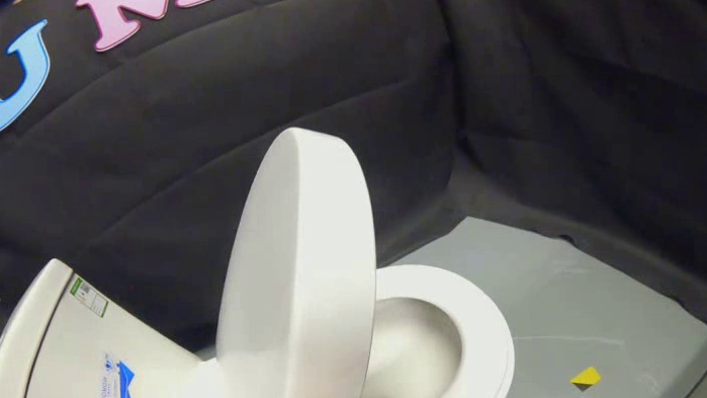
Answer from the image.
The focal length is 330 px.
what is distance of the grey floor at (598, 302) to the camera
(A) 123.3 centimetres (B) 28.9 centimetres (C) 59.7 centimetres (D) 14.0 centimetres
C
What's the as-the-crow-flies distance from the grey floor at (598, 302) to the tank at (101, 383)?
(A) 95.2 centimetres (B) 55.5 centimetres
A
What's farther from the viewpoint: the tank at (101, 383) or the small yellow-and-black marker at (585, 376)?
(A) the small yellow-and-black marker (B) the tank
A
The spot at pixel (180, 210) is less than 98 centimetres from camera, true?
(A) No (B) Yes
B
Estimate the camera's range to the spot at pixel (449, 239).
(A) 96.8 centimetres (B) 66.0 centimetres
A
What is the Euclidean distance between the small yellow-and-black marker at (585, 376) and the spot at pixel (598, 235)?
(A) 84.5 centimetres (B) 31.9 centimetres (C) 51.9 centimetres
C
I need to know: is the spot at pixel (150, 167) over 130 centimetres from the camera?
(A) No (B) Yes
A
